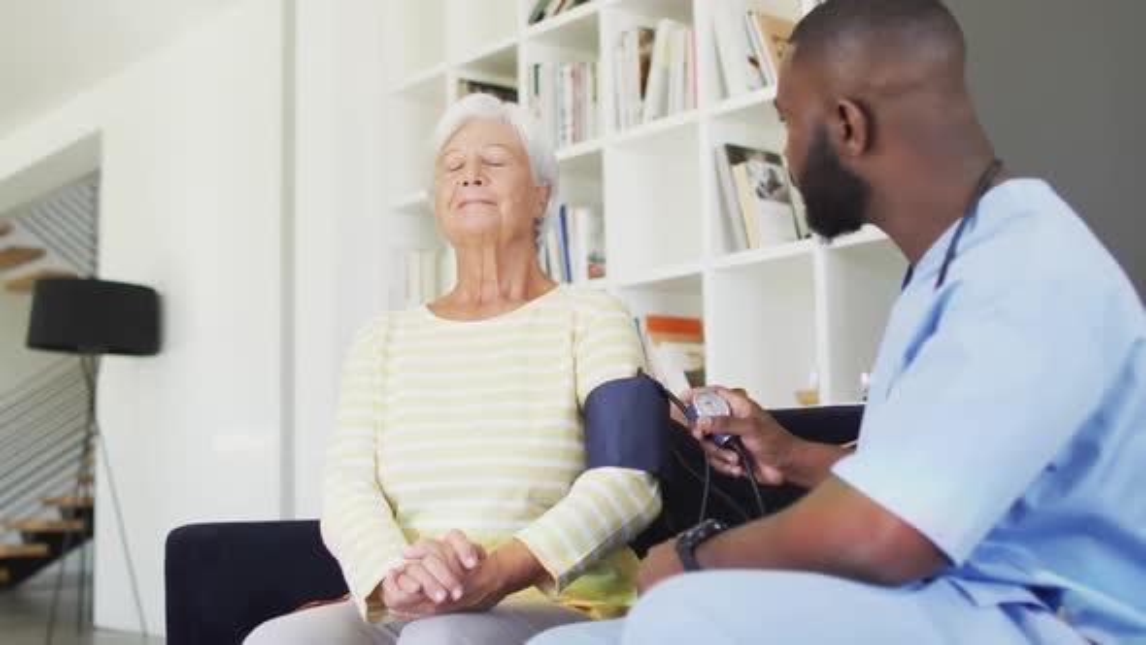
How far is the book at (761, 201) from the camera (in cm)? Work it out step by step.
Opposite edges: (755, 155), (775, 245)
Physical size ≈ 23.1 cm
Size in the image = sqrt((775 - 755)^2 + (245 - 155)^2) = 92 px
Focal length ≈ 1290 px
Distance = focal length * physical size / size in the image = 1290 * 23.1 / 92 = 323.9 cm
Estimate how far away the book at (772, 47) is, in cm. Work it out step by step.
Opposite edges: (771, 14), (771, 83)
Physical size ≈ 17.4 cm
Size in the image = 83 - 14 = 69 px
Distance = focal length * physical size / size in the image = 1290 * 17.4 / 69 = 325.3 cm
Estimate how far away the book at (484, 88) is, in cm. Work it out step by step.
Opposite edges: (458, 86), (518, 94)
Physical size ≈ 19.6 cm
Size in the image = sqrt((518 - 458)^2 + (94 - 86)^2) = 61 px
Distance = focal length * physical size / size in the image = 1290 * 19.6 / 61 = 414.5 cm
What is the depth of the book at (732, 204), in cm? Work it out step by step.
Opposite edges: (721, 144), (738, 251)
Physical size ≈ 27.2 cm
Size in the image = sqrt((738 - 721)^2 + (251 - 144)^2) = 108 px
Distance = focal length * physical size / size in the image = 1290 * 27.2 / 108 = 324.9 cm
